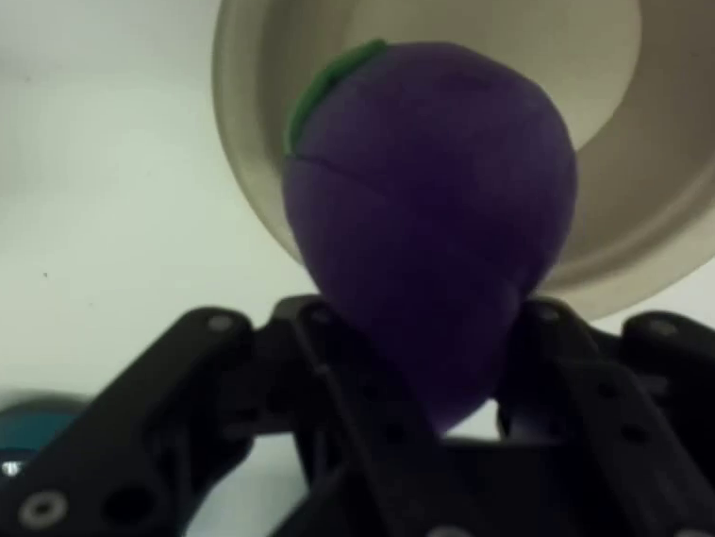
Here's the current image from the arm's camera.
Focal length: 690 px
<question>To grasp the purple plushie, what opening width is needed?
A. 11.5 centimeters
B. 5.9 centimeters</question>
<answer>B</answer>
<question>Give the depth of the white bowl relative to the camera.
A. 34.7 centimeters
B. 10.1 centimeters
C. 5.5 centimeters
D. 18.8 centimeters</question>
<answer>D</answer>
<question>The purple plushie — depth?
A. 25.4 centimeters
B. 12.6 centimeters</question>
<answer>B</answer>
